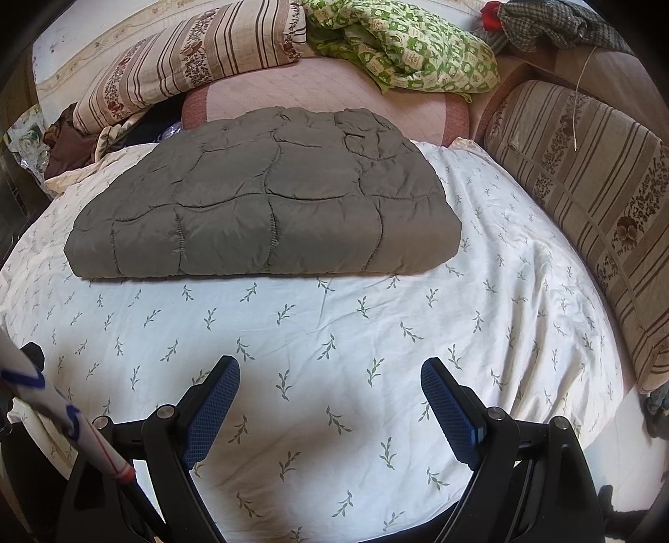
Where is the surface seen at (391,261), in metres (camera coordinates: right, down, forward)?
(0.063, -0.027, 0.258)

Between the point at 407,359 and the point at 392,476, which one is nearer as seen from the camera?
the point at 392,476

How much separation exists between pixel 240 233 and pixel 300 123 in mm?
216

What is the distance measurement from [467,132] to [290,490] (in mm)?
842

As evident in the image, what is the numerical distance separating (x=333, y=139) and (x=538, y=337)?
34.7 centimetres

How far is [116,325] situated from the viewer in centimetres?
22.6

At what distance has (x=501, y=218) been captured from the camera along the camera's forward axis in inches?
14.49

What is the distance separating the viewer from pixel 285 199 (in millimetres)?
230

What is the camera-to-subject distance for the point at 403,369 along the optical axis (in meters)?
0.218

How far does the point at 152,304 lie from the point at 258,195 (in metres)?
0.177

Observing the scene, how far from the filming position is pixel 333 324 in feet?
0.812

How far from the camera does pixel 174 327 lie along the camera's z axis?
233 millimetres

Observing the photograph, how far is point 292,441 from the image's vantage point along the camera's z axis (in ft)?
0.579

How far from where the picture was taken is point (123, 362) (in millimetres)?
199

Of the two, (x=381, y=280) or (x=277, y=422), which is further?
(x=381, y=280)

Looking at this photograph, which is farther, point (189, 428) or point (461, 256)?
point (461, 256)

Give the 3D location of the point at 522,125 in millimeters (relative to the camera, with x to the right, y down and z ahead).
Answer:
(477, -403, 406)

